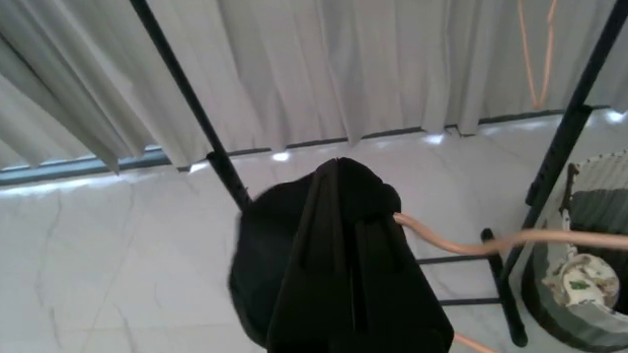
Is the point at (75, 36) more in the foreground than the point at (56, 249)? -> yes
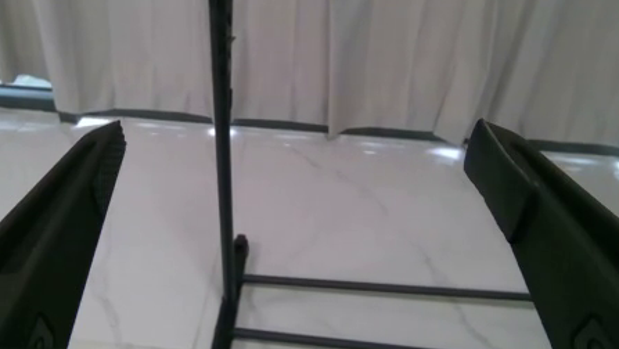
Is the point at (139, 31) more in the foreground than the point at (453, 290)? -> no
